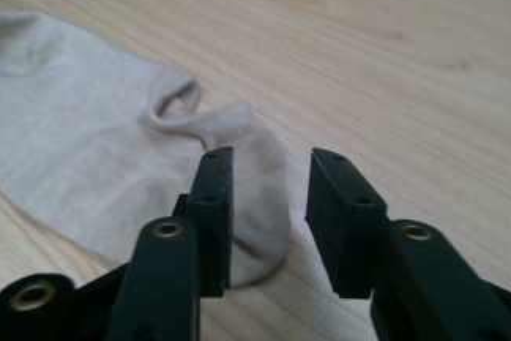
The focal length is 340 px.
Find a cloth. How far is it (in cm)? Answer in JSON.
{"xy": [71, 119], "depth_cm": 14.2}
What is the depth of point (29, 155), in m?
0.134
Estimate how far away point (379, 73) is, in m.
0.160
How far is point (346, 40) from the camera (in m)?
0.171
